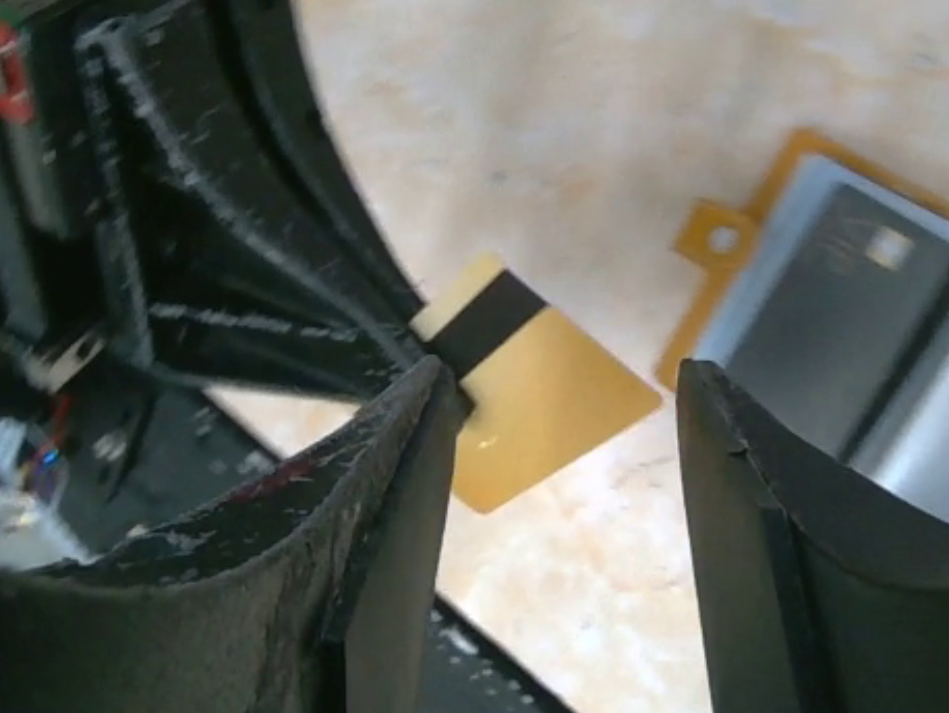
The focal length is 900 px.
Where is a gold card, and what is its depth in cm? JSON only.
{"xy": [558, 396], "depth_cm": 21.2}
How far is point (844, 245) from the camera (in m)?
0.286
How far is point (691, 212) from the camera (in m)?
0.329
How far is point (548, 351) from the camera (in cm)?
20.5
